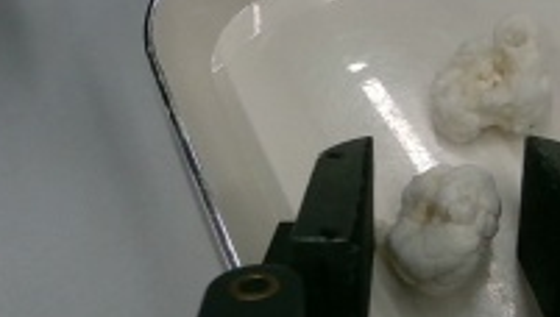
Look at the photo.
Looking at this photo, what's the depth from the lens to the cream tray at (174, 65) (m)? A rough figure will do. approximately 0.13 metres
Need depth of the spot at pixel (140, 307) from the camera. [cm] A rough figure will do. approximately 12 centimetres
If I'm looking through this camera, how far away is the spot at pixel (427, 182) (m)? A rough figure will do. approximately 0.10 metres
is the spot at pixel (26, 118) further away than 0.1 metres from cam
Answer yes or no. yes
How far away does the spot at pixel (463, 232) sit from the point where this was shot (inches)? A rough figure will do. approximately 4 inches
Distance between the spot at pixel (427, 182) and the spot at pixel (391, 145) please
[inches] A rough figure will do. approximately 1 inch
